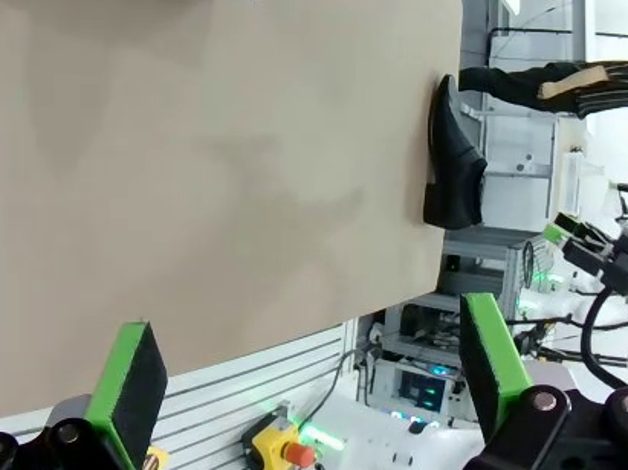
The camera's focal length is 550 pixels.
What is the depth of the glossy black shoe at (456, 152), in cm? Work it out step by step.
True size ≈ 8.9 cm
Edges: (430, 151), (480, 154)
Size in the image = sqrt((480 - 430)^2 + (154 - 151)^2) = 50 px
Distance from the camera = focal length * true size / size in the image = 550 * 8.9 / 50 = 97.9 cm
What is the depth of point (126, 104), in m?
0.435
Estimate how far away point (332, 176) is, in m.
0.703
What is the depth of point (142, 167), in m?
0.455
